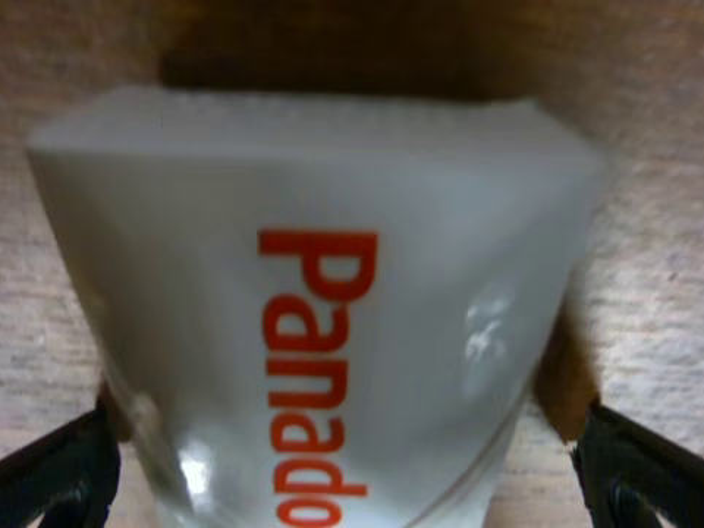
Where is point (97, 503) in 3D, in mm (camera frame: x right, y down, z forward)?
(-47, 45, 88)

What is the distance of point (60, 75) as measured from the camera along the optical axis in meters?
0.065

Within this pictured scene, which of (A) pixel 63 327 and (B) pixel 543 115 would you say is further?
(A) pixel 63 327

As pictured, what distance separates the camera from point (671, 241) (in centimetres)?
7.7

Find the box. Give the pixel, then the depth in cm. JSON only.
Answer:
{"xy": [320, 294], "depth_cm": 4.8}

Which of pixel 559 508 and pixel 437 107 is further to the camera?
pixel 559 508

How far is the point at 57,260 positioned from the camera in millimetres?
80

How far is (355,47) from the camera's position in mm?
63

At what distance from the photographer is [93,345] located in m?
0.089

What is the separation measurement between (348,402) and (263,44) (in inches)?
1.85

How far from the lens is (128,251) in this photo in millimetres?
47

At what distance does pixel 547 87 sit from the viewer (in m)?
0.065

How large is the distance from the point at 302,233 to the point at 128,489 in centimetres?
9.7

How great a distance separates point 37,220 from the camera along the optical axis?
0.076 meters

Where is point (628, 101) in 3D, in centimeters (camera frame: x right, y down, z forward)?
(3.9, -2.3, 6.6)

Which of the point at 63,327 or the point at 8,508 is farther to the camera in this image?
the point at 63,327

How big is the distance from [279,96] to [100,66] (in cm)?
2.5

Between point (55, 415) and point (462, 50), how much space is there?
10.4cm
